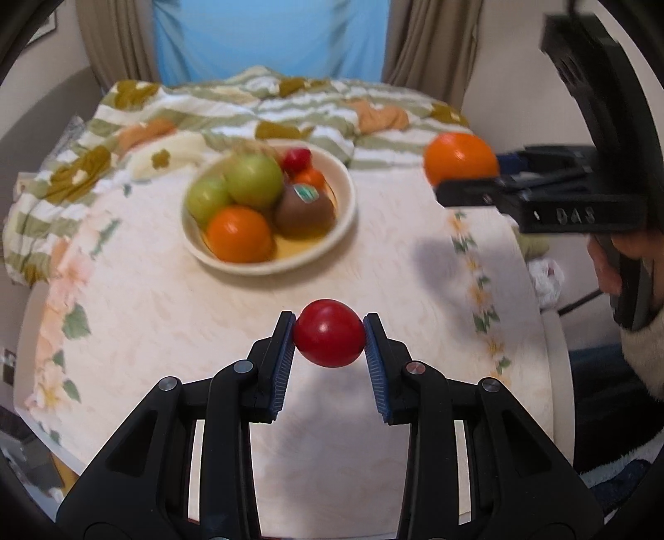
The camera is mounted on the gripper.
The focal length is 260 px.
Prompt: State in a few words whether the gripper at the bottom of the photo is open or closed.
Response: Partly open, holding something

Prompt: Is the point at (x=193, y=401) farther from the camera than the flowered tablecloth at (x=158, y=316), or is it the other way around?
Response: The flowered tablecloth at (x=158, y=316).

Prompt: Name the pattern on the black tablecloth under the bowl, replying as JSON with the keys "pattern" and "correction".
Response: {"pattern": "floral", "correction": "The tablecloth is white or cream, not black."}

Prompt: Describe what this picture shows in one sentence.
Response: A black gripper holds a round red object above a floral tablecloth with a bowl of fruit on it, while a second hand-held gripper on the right holds an orange fruit, with a patterned quilt and curtains behind.

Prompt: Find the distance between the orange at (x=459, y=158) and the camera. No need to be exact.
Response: Around 15 cm.

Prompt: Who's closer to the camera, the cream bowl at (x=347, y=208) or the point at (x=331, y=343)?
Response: The point at (x=331, y=343).

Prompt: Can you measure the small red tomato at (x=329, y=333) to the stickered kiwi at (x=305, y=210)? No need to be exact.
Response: Around 16 cm.

